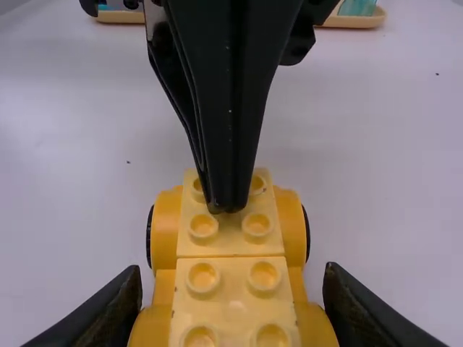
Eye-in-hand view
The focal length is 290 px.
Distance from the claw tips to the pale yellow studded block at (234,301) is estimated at 2.4 centimeters.
